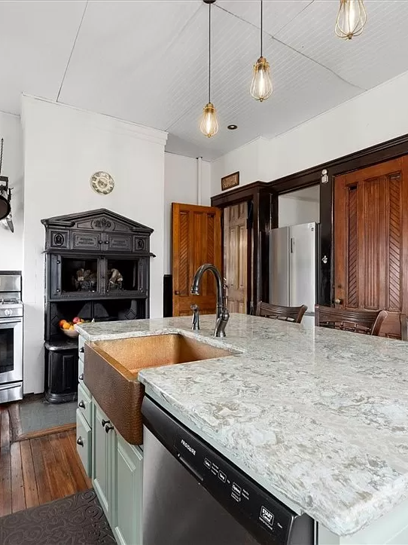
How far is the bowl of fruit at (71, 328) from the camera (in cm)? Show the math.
Edge pixels: (59, 322), (82, 322)
Physical span ≈ 24.3 cm
Span in the image = 82 − 59 = 23 px
Focal length ≈ 340 px
Depth = focal length × physical span / span in the image = 340 × 24.3 / 23 = 359.2 cm
